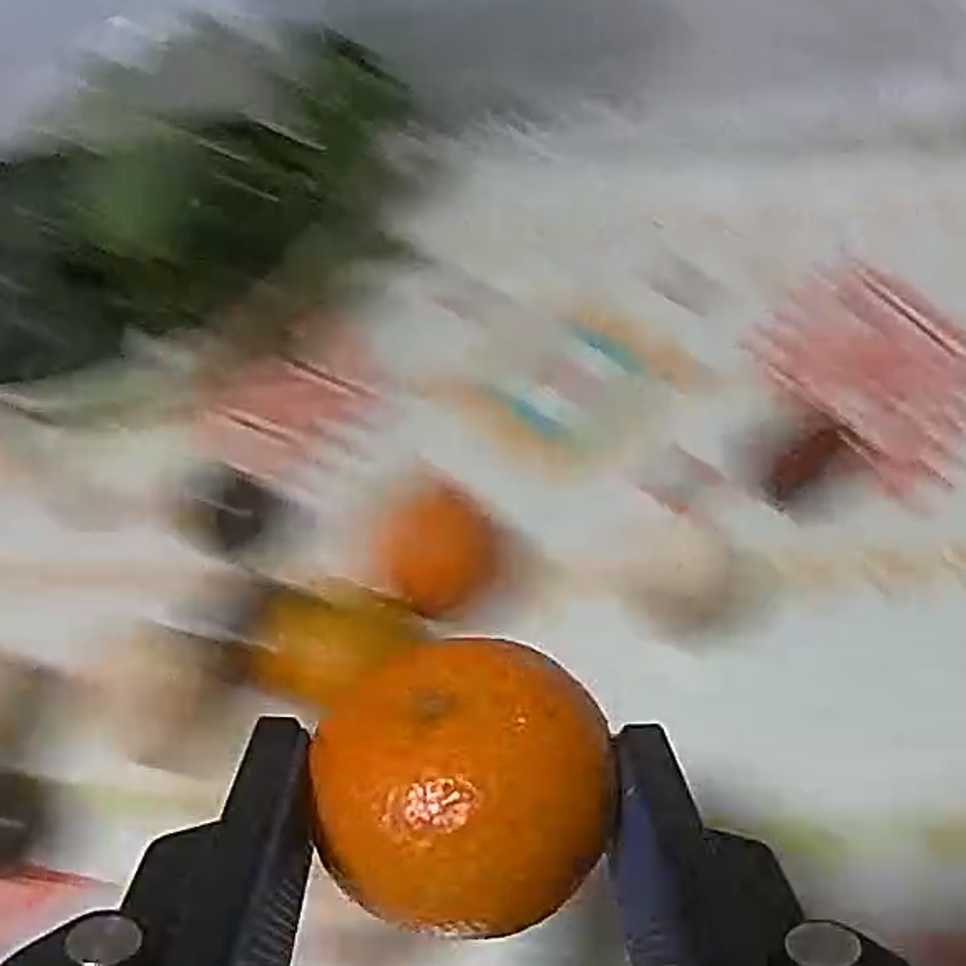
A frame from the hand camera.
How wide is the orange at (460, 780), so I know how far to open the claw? about 3.2 cm
